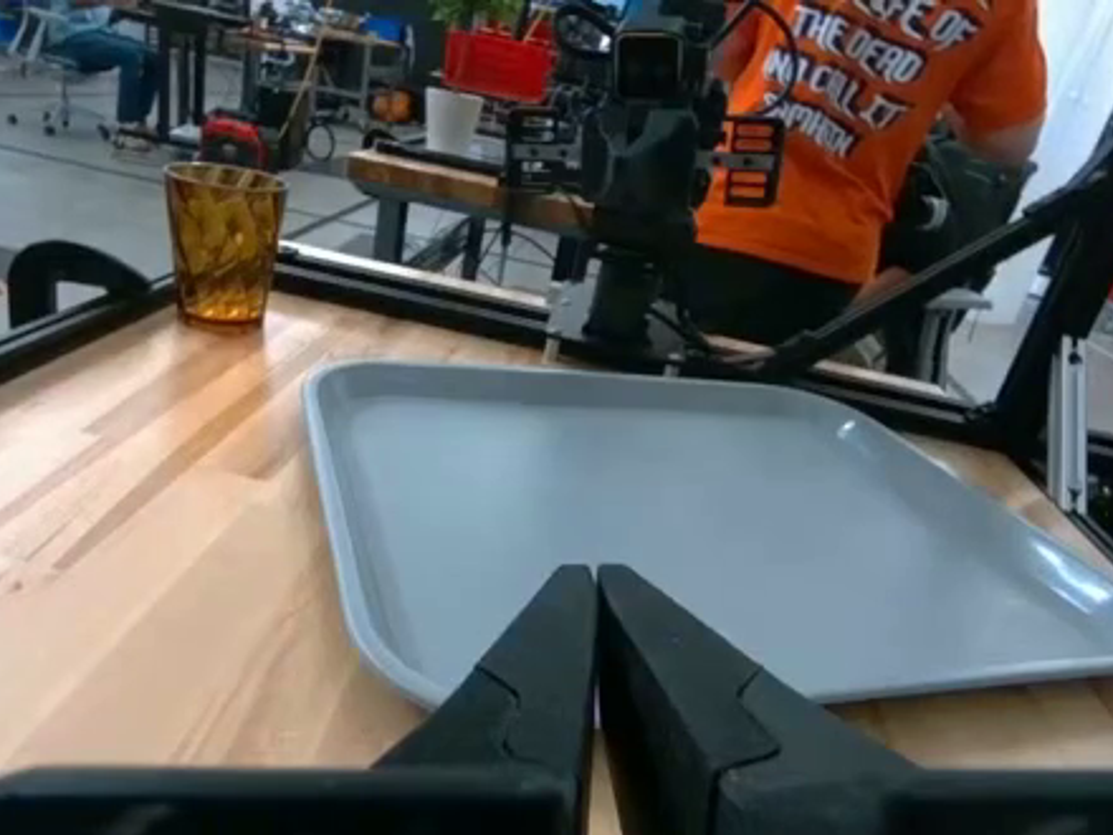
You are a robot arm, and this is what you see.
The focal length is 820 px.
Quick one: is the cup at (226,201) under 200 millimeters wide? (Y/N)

Y

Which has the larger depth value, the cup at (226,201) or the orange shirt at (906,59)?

The orange shirt

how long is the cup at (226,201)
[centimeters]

Approx. 12.7 centimeters

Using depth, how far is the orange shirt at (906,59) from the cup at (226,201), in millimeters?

Approx. 1041 millimeters

